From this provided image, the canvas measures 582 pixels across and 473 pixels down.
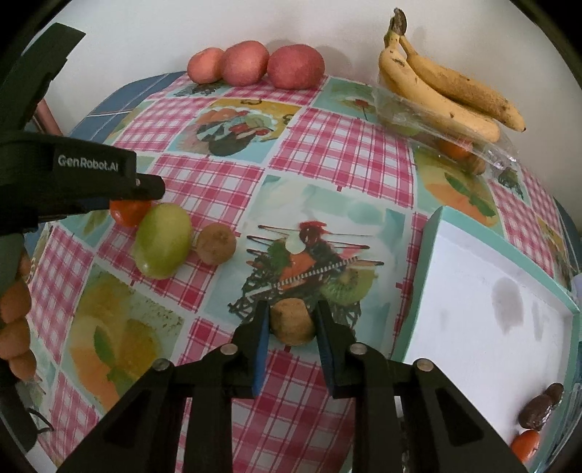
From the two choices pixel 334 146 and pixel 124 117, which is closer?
pixel 334 146

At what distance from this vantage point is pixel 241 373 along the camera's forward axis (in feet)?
0.218

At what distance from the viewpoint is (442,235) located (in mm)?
145

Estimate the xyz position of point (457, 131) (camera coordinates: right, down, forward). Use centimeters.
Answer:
(16.6, -11.7, 15.1)

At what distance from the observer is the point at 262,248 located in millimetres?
153

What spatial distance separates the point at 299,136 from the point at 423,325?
7.67 inches

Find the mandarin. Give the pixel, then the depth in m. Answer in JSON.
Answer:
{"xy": [127, 213], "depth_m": 0.130}

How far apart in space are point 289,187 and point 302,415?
0.531 ft

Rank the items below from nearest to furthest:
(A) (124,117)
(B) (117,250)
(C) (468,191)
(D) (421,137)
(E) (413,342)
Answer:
(E) (413,342)
(B) (117,250)
(C) (468,191)
(D) (421,137)
(A) (124,117)

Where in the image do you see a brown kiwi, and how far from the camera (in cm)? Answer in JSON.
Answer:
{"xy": [293, 321], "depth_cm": 10.6}

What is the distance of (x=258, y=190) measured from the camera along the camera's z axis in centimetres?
17.1

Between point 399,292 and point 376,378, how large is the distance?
94 mm

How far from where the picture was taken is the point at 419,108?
150mm

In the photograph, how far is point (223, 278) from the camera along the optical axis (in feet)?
0.473

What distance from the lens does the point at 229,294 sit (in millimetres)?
140

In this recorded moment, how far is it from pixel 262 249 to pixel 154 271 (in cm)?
7.4

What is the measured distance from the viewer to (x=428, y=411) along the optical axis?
0.042m

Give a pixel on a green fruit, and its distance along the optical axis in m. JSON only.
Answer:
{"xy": [163, 239], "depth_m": 0.118}

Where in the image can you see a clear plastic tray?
[454, 138]

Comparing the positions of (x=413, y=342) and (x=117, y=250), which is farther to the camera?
(x=117, y=250)

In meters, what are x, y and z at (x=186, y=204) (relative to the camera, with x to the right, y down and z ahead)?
(-0.085, -0.038, 0.169)

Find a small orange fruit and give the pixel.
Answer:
(525,444)
